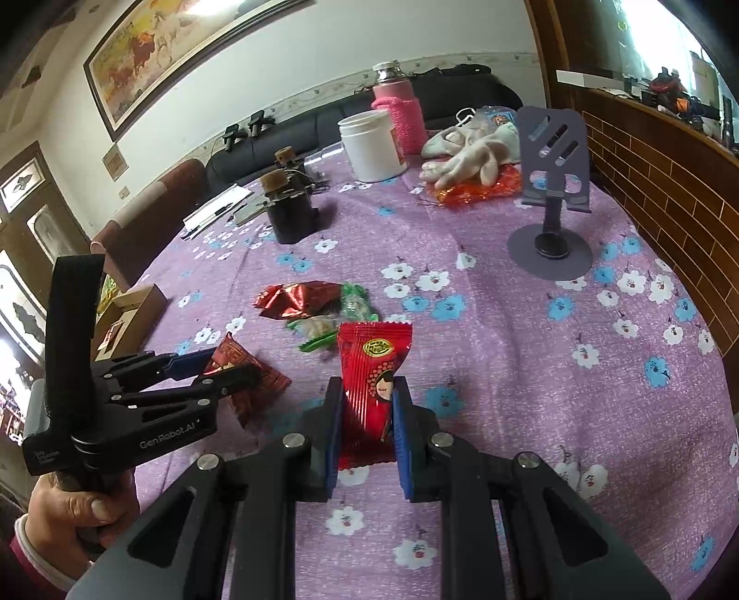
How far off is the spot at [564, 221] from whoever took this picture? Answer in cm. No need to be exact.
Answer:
23 cm
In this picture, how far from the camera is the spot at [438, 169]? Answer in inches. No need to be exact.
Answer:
13 in
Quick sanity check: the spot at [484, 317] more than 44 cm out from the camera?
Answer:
no
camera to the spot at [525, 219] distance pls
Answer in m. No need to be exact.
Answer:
0.25 m
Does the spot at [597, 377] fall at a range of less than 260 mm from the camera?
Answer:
yes
